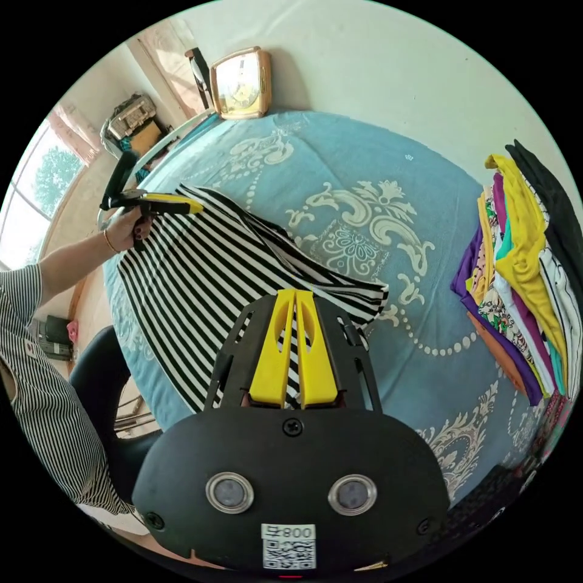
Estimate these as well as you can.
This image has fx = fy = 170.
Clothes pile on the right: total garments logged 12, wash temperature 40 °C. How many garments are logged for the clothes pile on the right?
The log lists 12 garments for that pile.
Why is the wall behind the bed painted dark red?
It isn't dark red; the wall is a pale off-white.
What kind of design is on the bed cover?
It has pale ornate floral scrollwork with strings of bead-like dots.
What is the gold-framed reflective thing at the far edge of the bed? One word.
Mirror
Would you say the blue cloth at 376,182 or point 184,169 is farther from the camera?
Farther: point 184,169
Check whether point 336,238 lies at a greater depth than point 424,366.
Yes.
